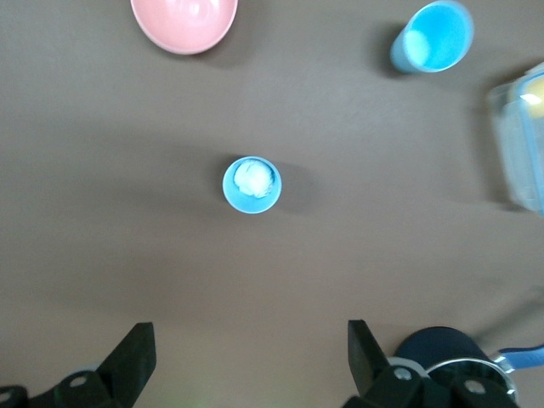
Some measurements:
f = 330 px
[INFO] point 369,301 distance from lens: 22 in.
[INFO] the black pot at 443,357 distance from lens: 20 in.
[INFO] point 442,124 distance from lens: 19 in.
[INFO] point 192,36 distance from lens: 18 in.
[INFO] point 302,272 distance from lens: 22 in.
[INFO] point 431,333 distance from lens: 22 in.
